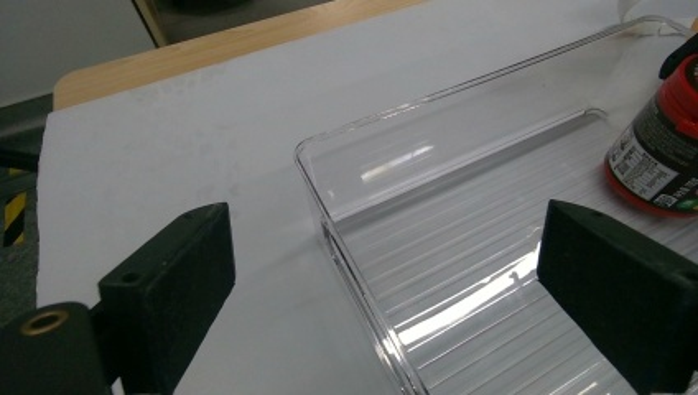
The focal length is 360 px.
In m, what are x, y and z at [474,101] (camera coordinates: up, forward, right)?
(0.083, 0.305, 0.107)

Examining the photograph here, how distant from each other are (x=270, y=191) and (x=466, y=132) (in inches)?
6.25

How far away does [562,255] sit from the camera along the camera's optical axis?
0.091 metres

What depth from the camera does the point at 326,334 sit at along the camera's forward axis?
0.647ft

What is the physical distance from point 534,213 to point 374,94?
0.534 feet

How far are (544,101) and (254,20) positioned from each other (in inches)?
61.65

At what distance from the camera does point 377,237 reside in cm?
23.1

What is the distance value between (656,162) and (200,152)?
30.5 cm

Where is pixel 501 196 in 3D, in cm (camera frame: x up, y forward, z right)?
(0.1, 24.5, 10.4)

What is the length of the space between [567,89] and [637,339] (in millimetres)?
297

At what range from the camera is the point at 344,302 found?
0.207m

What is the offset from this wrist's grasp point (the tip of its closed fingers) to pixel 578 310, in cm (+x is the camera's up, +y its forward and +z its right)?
(-2.0, -2.7, 4.6)

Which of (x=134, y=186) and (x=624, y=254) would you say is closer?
(x=624, y=254)

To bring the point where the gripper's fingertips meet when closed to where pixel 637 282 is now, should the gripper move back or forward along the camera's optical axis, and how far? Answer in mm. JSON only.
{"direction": "back", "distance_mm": 44}

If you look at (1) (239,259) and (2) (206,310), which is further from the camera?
(1) (239,259)

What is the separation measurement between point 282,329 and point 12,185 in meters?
1.303

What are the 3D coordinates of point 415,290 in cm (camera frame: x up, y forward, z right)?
(-5.4, 20.9, 3.9)

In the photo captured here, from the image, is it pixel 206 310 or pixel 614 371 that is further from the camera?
pixel 614 371

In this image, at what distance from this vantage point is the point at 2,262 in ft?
2.965

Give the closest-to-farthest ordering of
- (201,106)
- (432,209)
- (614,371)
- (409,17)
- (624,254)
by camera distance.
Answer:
1. (624,254)
2. (614,371)
3. (432,209)
4. (201,106)
5. (409,17)

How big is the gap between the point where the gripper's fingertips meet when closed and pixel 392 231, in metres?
0.122

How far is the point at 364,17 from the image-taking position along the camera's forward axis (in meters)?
0.425

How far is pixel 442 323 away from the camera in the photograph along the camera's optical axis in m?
0.197

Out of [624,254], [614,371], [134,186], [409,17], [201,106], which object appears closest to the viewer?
[624,254]

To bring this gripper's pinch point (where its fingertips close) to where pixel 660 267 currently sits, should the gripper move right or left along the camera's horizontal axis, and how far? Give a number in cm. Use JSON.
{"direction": "right", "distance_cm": 4.8}

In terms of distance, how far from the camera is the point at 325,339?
0.196 m

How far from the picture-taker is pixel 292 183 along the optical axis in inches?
10.27
